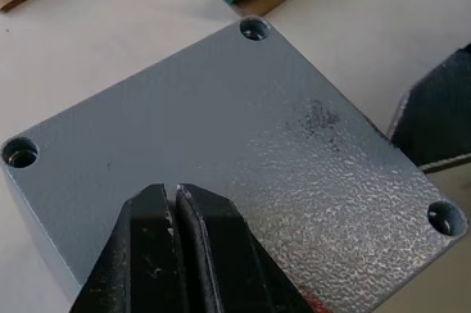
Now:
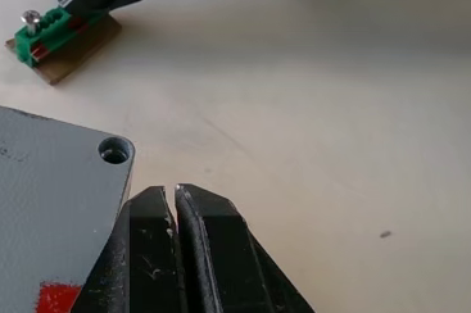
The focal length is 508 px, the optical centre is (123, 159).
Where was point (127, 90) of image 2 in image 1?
[329, 28]
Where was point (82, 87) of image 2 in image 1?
[285, 26]
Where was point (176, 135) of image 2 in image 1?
[384, 70]
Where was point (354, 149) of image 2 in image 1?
out of view
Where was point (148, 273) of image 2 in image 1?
on the gripper
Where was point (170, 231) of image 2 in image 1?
on the gripper
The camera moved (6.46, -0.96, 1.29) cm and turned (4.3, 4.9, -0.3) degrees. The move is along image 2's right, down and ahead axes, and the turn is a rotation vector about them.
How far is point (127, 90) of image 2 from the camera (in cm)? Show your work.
Match in image 1: (329, 28)
Lens distortion: small
With the camera's turn undone = (329, 28) rotated by (-4.3, -4.9, 0.3) degrees = (278, 72)
Disparity in x = 278 - 127 = 151 px
Pixels from centre = 278 - 123 = 155 px
Depth = (focal length · move right - pixels from centre · move ahead) / disparity = (508 · 6.46 - 155 · 1.29) / 151 = (3281.68 - 199.95) / 151 = 3081.73 / 151 = 20.4 cm
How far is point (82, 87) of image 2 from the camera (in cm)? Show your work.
Match in image 1: (285, 26)
Lens distortion: small
With the camera's turn undone = (285, 26) rotated by (-4.3, -4.9, 0.3) degrees = (237, 69)
Disparity in x = 237 - 82 = 155 px
Pixels from centre = 237 - 123 = 114 px
Depth = (focal length · move right - pixels from centre · move ahead) / disparity = (508 · 6.46 - 114 · 1.29) / 155 = (3281.68 - 147.06) / 155 = 3134.62 / 155 = 20.2 cm
